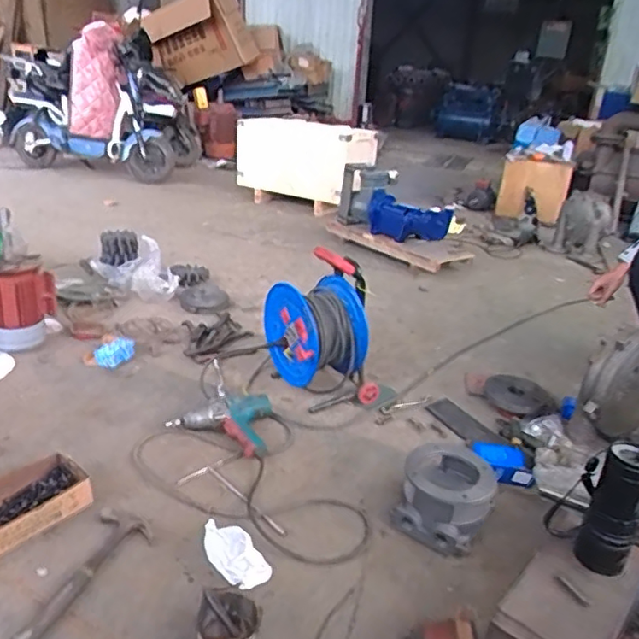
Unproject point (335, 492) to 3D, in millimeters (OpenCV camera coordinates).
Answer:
(37, 406, 1345)

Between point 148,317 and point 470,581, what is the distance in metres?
1.358

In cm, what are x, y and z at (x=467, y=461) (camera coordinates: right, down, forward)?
(34.0, 32.7, 131.6)

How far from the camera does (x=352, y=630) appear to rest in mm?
1028

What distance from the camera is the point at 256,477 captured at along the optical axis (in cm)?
138.1

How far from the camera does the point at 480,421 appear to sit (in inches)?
68.30

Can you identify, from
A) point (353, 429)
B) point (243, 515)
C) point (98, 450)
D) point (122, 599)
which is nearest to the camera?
point (122, 599)

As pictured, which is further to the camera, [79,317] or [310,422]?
[79,317]

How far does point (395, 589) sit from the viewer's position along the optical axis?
1.119 metres

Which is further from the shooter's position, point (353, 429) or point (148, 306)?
point (148, 306)

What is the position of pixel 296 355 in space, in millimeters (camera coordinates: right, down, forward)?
(-67, 103, 1628)

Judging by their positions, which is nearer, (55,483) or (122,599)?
(122,599)

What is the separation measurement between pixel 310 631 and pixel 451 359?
1.212m

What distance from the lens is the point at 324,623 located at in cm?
103.6

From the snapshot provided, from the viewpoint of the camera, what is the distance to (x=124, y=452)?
1392 millimetres

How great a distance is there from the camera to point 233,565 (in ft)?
3.615

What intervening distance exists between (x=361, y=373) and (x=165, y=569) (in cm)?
86.0

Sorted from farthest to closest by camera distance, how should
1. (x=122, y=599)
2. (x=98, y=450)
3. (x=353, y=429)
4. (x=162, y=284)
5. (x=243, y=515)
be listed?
(x=162, y=284)
(x=353, y=429)
(x=98, y=450)
(x=243, y=515)
(x=122, y=599)

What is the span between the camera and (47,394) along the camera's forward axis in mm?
1597

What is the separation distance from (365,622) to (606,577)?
552mm

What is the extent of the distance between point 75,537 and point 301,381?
2.418 feet

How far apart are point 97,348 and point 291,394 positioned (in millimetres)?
627

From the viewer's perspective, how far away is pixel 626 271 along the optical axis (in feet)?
6.497
